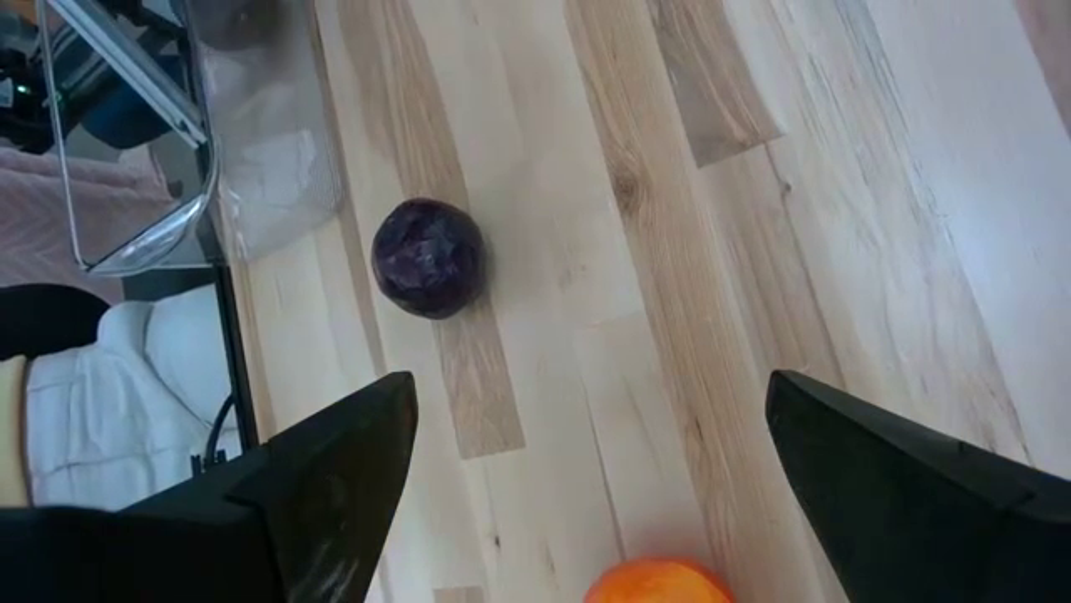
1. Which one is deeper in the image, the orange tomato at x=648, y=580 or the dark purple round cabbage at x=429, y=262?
That would be the dark purple round cabbage.
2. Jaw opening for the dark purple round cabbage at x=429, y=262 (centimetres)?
Around 5.9 centimetres, I'd say.
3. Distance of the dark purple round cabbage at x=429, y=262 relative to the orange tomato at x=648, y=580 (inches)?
It's about 7.0 inches.
